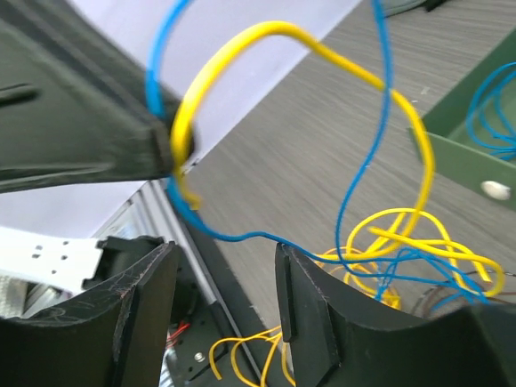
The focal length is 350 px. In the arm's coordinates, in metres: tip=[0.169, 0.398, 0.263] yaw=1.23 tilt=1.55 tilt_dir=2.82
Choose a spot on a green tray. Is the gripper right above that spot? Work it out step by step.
Green tray: pixel (467, 164)
Spot straight below the gripper: (226, 255)
Gap right in the picture ≈ 0.125 m
Gap up in the picture ≈ 0.146 m
Picture right, in the arm's axes = (cos(yaw), sin(yaw)) = (cos(1.23), sin(1.23)) = (0.334, 0.942)
Picture up, in the arm's axes = (-sin(yaw), cos(yaw)) = (-0.942, 0.334)
Move = gap right × picture right + gap up × picture up = 0.125 × (0.334, 0.942) + 0.146 × (-0.942, 0.334) = (-0.096, 0.167) m
Target = tip + move = (0.169, 0.398) + (-0.096, 0.167) = (0.073, 0.565) m
Length of the move = √((-0.096)² + 0.167²) = 0.193 m
Lined up (within 0.02 m)? 0.193 ≥ 0.02, so no
